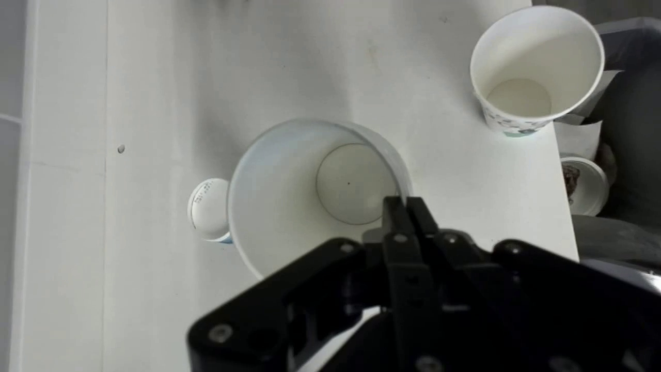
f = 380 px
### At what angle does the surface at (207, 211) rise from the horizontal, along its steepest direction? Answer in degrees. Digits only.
4

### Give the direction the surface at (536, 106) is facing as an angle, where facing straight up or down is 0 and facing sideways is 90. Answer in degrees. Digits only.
2

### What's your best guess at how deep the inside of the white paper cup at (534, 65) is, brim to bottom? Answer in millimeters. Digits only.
108

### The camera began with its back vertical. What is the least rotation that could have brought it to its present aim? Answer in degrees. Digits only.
69

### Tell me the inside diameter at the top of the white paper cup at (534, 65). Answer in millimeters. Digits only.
80

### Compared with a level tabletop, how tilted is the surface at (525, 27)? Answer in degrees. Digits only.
84

